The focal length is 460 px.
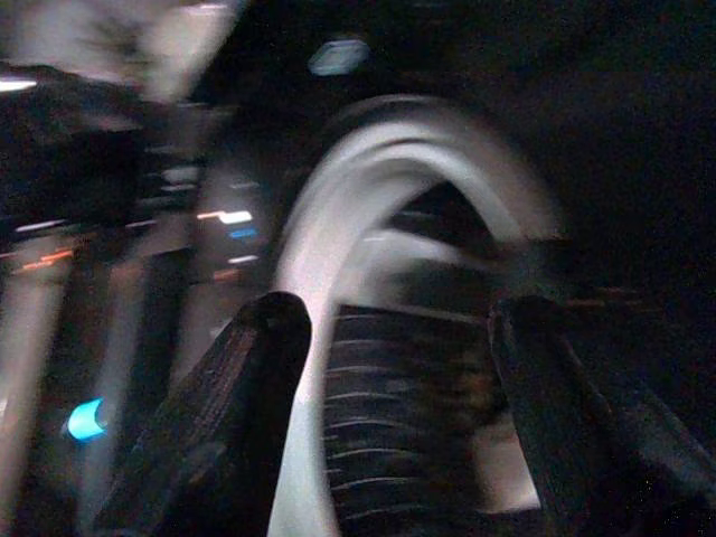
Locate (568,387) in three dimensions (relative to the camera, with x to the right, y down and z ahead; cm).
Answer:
(3.1, 1.8, 6.9)

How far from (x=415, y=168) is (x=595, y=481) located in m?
0.375

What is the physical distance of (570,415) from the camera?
6.7 cm

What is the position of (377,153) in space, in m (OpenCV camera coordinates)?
(0.014, -0.108, 0.434)

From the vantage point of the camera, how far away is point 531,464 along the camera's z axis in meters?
0.079

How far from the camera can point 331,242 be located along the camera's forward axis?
51.4 cm

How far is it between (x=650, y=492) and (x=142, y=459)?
0.210 ft

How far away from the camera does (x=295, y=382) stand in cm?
9.1

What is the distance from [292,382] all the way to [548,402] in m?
0.046

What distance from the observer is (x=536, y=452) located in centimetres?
7.6

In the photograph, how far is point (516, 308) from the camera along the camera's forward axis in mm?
91

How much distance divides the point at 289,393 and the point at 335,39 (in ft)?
1.044

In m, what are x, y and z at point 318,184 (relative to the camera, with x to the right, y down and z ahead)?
(-0.047, -0.088, 0.482)

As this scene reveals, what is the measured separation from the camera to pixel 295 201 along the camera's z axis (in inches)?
19.42

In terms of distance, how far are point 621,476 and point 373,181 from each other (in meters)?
0.424

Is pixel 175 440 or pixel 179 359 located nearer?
pixel 175 440

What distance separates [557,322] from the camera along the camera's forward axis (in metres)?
0.083

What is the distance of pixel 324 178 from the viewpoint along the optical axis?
47.7 cm

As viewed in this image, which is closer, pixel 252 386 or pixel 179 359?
pixel 252 386

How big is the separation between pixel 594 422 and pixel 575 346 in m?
0.015
